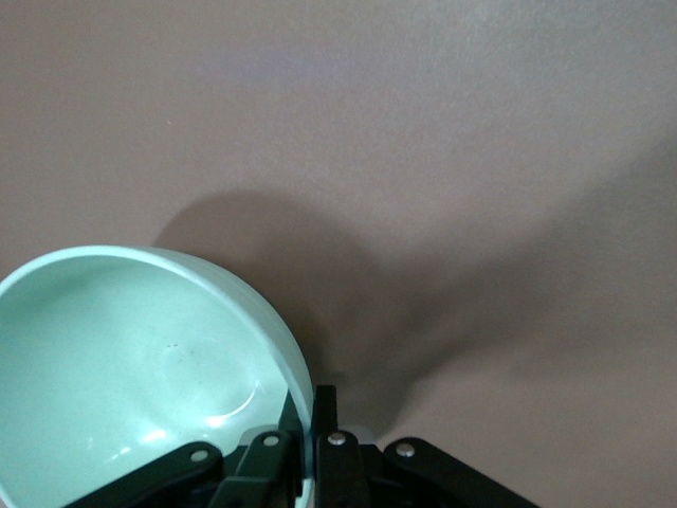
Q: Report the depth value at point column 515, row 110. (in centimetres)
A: Approx. 14.0 centimetres
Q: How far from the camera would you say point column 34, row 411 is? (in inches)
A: Approx. 6.2 inches
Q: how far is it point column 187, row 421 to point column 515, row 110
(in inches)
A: Approx. 7.4 inches
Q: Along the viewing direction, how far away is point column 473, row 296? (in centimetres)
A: Approx. 15.9 centimetres
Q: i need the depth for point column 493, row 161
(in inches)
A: Approx. 5.7 inches
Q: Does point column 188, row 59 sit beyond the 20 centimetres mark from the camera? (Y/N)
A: N
